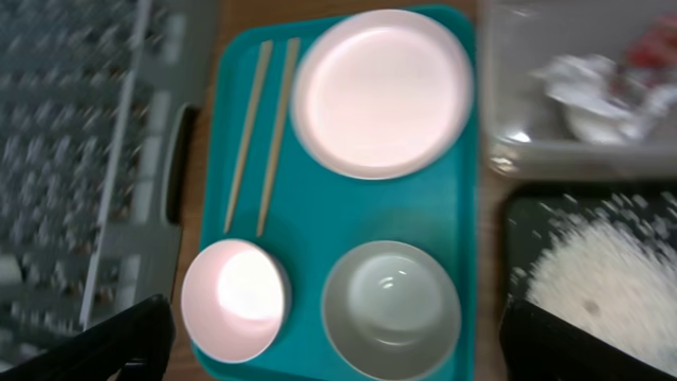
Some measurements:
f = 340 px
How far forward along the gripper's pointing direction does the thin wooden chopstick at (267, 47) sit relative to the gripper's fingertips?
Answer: I'd say 15.3 inches.
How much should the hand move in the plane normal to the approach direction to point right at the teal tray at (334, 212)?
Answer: You'd move 0.1 inches left and 4.2 inches down.
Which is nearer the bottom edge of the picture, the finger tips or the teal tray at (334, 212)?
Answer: The finger tips are nearer the bottom of the picture than the teal tray at (334, 212).
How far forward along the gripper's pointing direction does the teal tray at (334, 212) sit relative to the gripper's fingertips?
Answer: I'd say 10.1 inches.
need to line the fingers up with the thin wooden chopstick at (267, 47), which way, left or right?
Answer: I'd say left.
